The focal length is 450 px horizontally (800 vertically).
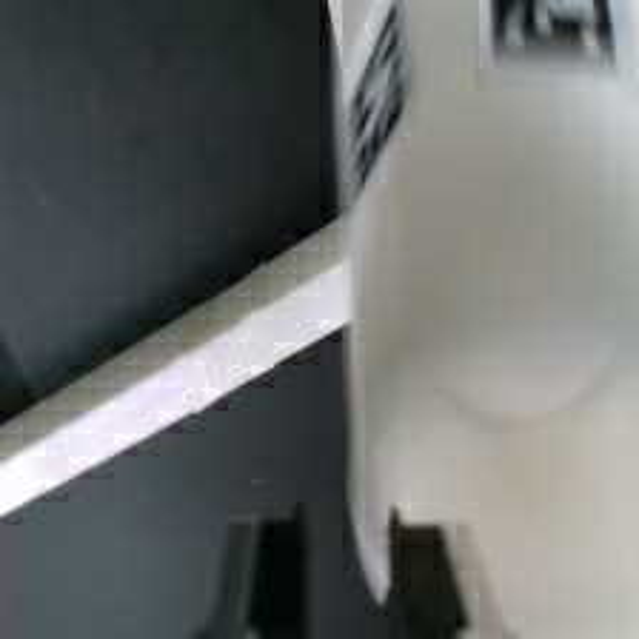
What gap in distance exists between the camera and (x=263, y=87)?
0.230 m

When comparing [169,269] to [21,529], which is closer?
[169,269]

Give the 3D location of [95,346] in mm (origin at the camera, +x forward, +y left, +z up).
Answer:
(282, 142, -11)

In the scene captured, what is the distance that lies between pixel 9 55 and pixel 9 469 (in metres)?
0.137

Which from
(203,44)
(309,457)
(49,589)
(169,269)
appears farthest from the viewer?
(49,589)

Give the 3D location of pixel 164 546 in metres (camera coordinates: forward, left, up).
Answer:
(0.333, 0.118, -0.096)

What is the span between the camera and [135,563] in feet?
1.116

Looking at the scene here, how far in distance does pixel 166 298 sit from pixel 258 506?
10.7cm

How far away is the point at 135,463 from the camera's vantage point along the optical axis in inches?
12.21

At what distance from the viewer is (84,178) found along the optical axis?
0.249 metres

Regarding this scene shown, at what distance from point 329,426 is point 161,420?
0.104 m

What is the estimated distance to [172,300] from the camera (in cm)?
27.0

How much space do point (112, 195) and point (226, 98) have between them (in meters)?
0.074

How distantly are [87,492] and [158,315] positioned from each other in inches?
4.23

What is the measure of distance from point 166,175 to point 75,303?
0.261 ft

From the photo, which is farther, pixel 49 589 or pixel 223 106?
pixel 49 589

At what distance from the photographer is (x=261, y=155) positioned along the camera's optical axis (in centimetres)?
24.1

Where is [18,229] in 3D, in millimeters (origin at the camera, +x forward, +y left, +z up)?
(259, 175, 27)

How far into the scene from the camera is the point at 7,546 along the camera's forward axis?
1.113 feet

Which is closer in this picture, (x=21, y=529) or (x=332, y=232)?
(x=332, y=232)

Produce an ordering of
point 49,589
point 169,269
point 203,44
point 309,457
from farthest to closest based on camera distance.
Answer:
point 49,589, point 309,457, point 169,269, point 203,44

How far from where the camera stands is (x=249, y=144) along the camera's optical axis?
239 millimetres

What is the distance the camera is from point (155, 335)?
0.274m
